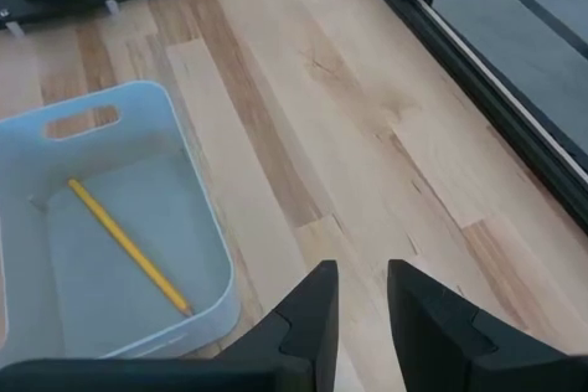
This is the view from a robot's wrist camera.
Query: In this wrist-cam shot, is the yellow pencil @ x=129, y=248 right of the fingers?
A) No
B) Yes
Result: A) No
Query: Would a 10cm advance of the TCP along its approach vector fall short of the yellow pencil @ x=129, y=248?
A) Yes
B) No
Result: A) Yes
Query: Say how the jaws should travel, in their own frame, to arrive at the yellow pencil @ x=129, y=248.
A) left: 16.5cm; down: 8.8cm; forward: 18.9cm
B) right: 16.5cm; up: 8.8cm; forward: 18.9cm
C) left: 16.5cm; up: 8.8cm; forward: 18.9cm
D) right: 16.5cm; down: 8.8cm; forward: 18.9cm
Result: A) left: 16.5cm; down: 8.8cm; forward: 18.9cm
